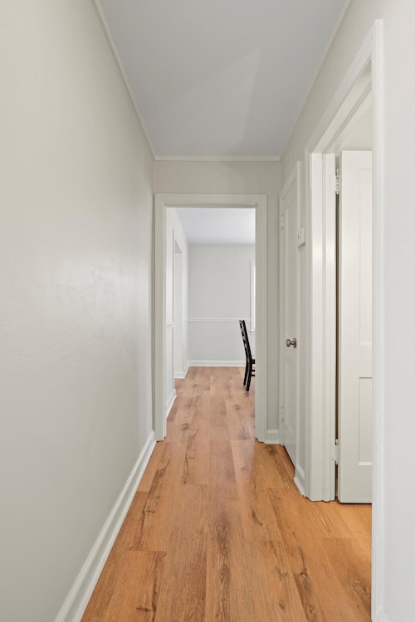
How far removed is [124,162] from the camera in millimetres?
2338

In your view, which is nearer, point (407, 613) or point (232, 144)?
point (407, 613)

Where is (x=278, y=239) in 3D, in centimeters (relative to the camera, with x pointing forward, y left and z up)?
(344, -59, 59)

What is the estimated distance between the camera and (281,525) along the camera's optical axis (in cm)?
213

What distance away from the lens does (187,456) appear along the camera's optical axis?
3.14m

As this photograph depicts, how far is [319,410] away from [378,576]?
1.05m

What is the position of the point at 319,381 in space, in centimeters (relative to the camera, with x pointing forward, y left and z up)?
(238, -64, -41)

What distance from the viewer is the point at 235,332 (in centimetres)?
834

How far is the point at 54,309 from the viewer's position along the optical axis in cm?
129

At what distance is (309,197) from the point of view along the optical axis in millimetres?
2416

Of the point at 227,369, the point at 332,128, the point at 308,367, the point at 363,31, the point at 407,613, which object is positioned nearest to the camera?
the point at 407,613

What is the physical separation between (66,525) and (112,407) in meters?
0.68

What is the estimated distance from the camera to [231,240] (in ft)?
25.6

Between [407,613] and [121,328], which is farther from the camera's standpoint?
[121,328]

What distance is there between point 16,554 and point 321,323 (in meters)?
1.82

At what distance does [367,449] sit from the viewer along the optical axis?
2.32 meters

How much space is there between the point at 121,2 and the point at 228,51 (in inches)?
22.5

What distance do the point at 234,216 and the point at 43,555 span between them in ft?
17.0

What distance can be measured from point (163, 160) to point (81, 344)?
91.8 inches

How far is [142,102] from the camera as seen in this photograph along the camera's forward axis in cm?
261

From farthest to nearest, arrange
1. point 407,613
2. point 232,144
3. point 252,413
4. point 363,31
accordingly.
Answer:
point 252,413
point 232,144
point 363,31
point 407,613

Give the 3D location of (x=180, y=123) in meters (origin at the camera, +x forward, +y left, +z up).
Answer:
(2.87, 0.18, 1.29)

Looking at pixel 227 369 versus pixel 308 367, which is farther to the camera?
pixel 227 369
